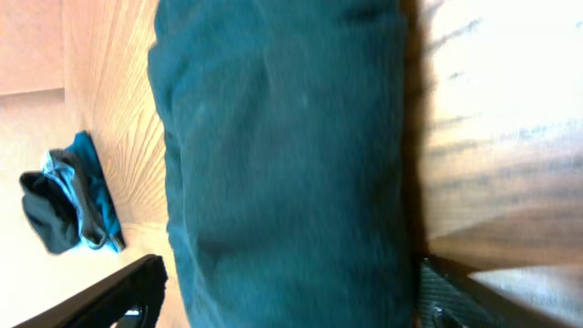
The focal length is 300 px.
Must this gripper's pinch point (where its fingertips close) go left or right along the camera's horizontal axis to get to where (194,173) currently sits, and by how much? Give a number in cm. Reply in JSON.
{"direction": "left", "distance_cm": 3.8}

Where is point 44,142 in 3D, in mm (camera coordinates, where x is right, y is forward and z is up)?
(-698, 834, 57)

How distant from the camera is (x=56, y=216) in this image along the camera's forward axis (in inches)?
22.58

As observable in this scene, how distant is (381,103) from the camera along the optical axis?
3.10 inches

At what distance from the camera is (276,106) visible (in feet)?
0.305

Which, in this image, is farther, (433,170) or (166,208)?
(166,208)

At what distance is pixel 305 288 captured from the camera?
0.088 m

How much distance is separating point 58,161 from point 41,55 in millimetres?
226

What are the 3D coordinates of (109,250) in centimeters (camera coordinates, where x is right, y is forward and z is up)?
(-39.9, 65.2, -19.4)

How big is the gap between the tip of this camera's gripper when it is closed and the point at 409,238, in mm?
42

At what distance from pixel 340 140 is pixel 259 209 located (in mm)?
35

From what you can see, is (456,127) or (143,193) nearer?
(456,127)

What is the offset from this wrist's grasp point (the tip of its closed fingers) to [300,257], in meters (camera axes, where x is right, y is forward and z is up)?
(0.004, -0.006, 0.006)

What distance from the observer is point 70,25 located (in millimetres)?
463

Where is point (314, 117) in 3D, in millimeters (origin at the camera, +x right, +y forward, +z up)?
(7, 83, 13)

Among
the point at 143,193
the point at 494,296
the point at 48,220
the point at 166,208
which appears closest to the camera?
the point at 494,296

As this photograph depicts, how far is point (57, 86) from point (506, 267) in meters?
0.974

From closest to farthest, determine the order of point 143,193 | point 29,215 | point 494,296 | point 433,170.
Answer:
point 494,296
point 433,170
point 143,193
point 29,215

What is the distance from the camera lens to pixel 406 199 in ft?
0.316

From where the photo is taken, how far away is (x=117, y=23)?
0.278 meters

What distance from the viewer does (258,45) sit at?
0.100 meters

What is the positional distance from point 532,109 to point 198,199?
10.6 centimetres

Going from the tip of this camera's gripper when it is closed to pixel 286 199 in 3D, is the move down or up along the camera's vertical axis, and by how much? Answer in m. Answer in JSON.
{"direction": "up", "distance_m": 0.023}

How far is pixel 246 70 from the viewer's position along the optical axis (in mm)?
103

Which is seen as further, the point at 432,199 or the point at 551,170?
the point at 432,199

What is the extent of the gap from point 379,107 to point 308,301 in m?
0.060

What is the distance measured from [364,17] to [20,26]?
2.193 ft
